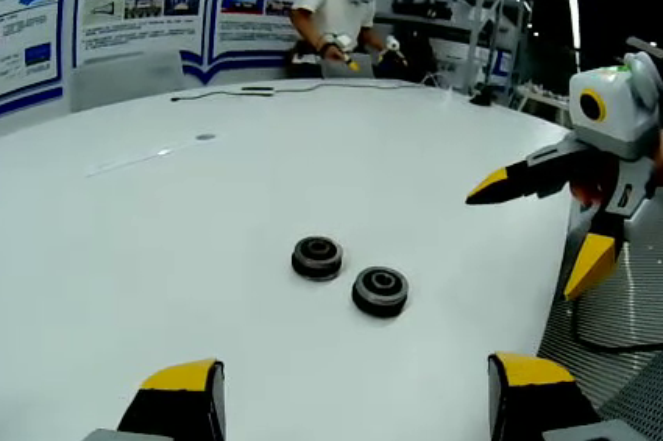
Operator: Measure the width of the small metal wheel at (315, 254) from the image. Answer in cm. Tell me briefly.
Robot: The true width of the small metal wheel at (315, 254) is 4.1 cm.
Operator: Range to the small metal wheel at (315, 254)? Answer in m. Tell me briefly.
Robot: The small metal wheel at (315, 254) is at a depth of 0.276 m.
